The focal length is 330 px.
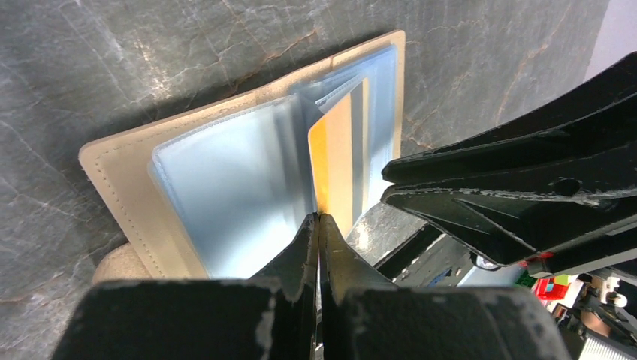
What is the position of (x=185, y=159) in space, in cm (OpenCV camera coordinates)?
(-5.1, -0.8, 12.0)

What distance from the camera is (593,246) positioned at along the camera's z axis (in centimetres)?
15.6

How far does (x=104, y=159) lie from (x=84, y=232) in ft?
0.09

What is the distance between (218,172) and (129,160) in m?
0.03

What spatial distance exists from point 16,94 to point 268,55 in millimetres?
81

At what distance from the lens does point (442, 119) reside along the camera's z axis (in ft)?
0.82

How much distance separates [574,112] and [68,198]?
0.20 metres

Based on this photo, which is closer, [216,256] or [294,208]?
[216,256]

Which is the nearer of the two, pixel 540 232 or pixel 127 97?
pixel 127 97

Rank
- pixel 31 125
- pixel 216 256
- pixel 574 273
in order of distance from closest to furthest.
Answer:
pixel 31 125, pixel 216 256, pixel 574 273

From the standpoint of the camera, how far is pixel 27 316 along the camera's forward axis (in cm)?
10.6

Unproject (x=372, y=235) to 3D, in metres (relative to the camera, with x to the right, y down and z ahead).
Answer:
(0.036, 0.039, 0.237)

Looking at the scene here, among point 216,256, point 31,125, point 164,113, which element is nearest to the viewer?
point 31,125

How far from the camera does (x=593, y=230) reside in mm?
140

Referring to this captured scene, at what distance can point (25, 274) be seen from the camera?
101mm

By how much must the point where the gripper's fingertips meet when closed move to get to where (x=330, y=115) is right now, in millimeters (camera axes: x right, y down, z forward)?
(5, -50, 7)

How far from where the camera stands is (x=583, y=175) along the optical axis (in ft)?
0.42

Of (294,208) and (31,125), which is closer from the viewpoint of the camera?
(31,125)

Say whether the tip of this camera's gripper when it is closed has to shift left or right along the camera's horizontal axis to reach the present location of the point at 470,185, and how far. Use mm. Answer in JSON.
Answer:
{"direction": "right", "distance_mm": 70}

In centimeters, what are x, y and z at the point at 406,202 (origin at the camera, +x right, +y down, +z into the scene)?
(4.3, 1.1, 16.9)

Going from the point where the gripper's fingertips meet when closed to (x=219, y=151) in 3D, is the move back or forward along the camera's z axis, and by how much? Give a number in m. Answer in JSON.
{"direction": "back", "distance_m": 0.021}

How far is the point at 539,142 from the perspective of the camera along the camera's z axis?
0.15m

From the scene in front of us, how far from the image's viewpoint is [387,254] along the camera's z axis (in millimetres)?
265

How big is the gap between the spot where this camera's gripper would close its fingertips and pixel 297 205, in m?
0.02

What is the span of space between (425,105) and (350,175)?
86 mm

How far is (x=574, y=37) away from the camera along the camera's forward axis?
1.363ft
